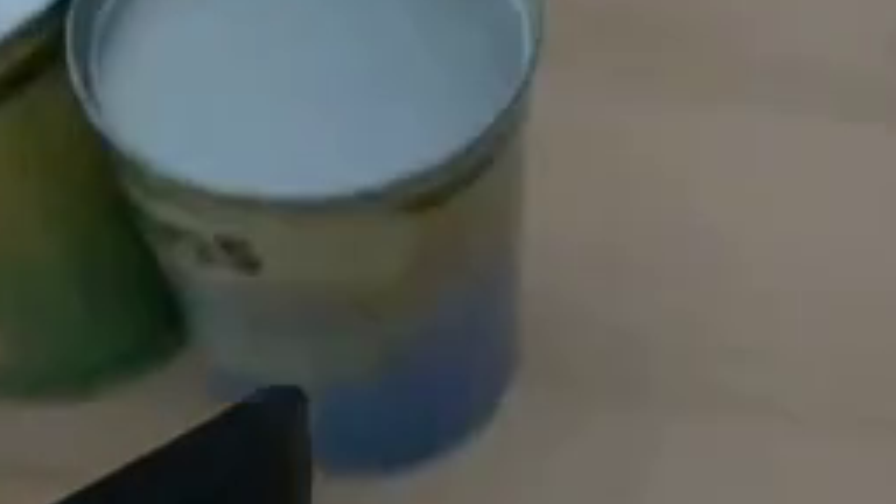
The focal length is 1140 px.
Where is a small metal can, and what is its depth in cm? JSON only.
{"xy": [306, 22], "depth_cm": 17.0}
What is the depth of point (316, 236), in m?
0.16
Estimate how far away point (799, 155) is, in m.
0.28
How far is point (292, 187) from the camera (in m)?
0.15
